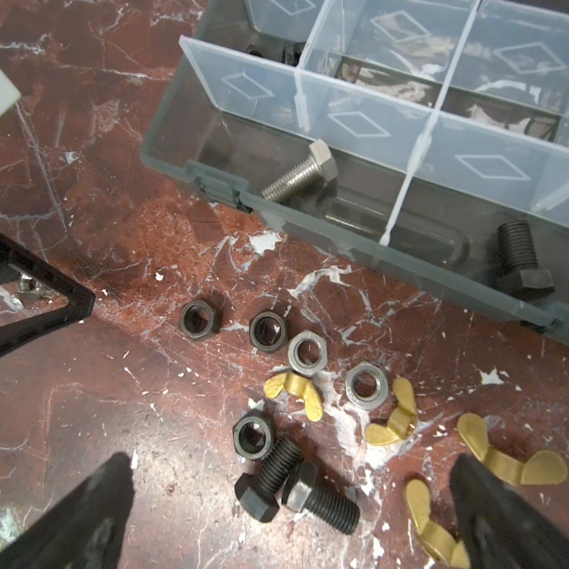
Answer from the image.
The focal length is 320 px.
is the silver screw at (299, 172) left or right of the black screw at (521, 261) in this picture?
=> left
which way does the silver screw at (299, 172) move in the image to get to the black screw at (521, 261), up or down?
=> down
